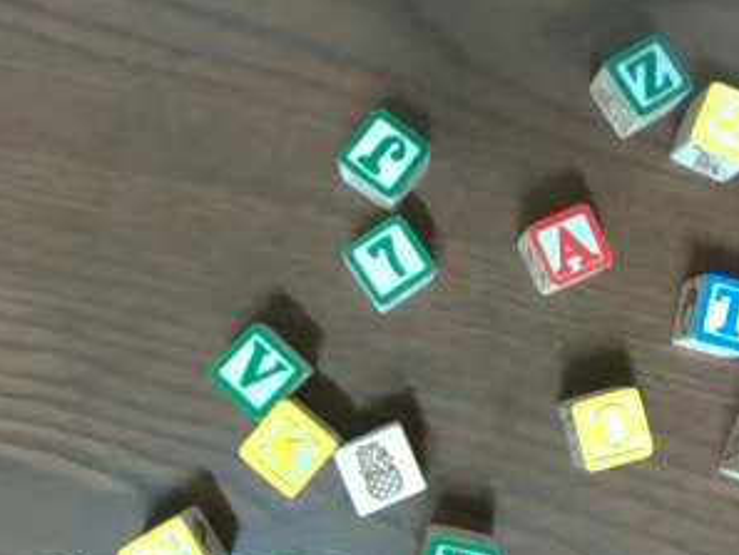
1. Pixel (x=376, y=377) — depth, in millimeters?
about 369 mm
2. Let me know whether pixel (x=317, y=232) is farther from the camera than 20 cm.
yes
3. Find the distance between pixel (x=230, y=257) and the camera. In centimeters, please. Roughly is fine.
about 38 cm
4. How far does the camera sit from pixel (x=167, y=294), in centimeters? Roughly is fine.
about 38 cm
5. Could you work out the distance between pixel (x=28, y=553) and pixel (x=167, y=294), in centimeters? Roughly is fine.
about 13 cm
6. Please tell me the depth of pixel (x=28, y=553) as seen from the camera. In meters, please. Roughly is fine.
about 0.36 m
